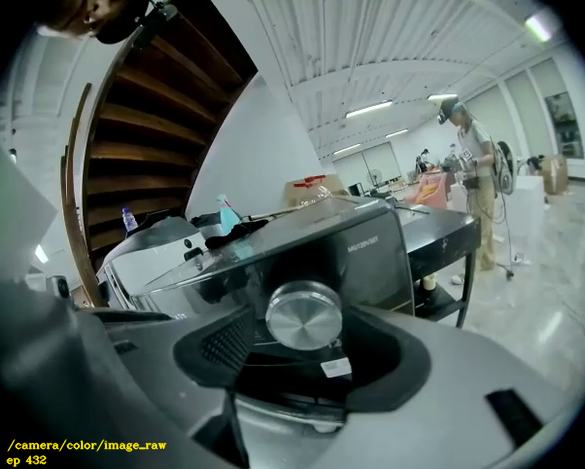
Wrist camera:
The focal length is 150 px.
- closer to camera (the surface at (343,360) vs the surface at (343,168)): the surface at (343,360)
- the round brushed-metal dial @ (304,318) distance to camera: 11 cm
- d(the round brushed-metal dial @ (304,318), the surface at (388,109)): 541 cm
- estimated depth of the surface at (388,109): 297 cm
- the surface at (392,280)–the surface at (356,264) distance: 4 cm
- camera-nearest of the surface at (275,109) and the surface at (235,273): the surface at (235,273)
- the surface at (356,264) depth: 11 cm
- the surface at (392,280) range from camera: 11 cm
